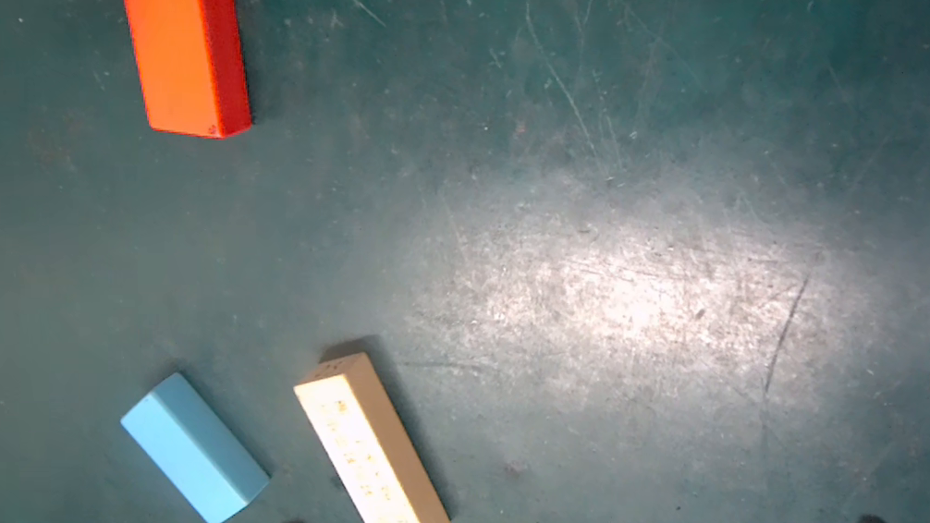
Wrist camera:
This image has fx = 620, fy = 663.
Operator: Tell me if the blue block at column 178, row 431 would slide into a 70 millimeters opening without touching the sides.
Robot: yes
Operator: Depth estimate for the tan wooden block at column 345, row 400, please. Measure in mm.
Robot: around 223 millimeters
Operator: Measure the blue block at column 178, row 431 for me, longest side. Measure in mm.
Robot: around 58 millimeters
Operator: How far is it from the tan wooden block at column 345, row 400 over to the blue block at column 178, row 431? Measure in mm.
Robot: around 88 millimeters
